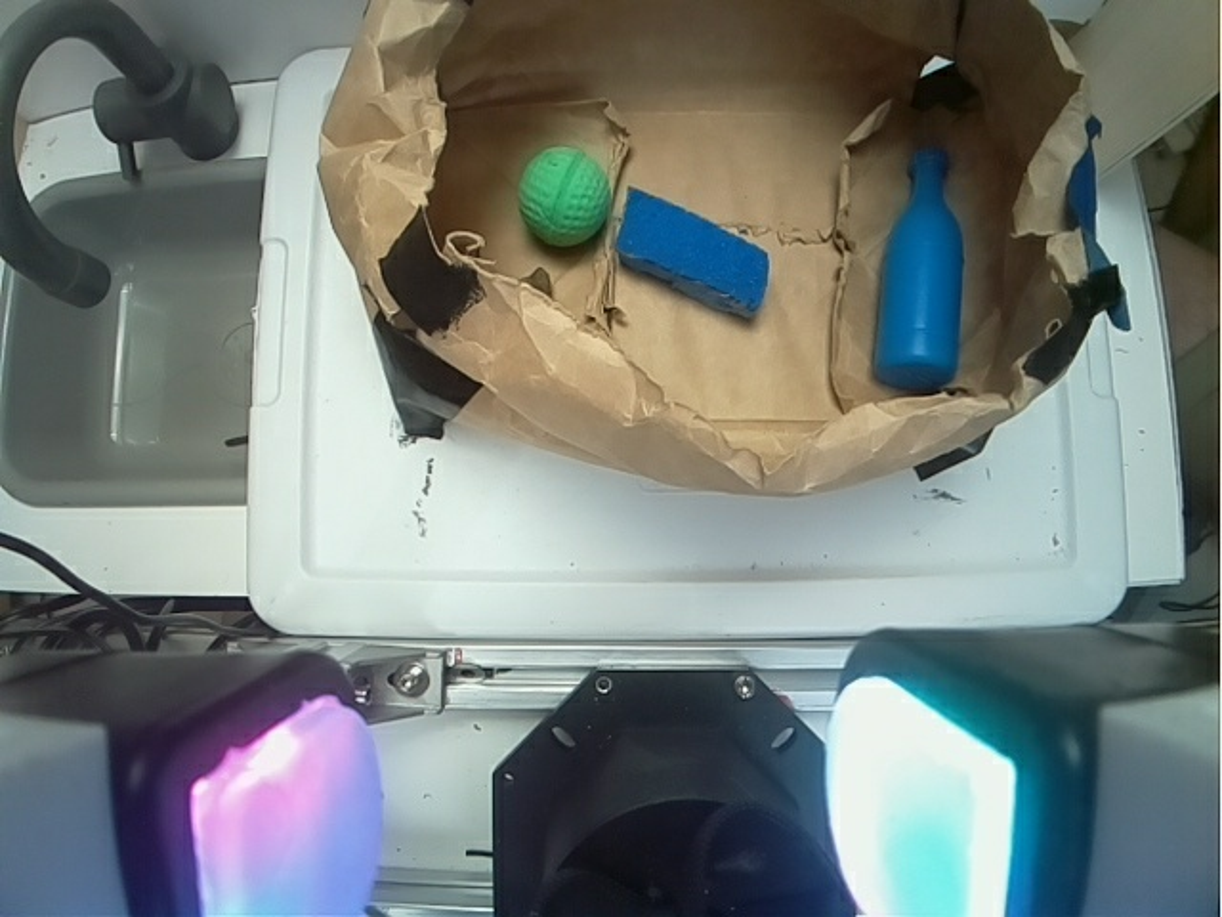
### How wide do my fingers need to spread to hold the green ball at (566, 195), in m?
about 0.039m

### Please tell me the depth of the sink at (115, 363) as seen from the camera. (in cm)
about 32.6cm

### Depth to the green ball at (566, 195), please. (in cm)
about 25.7cm

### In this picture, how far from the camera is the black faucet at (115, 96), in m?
about 0.280m

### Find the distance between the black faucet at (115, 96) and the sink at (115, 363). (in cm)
about 13.5cm

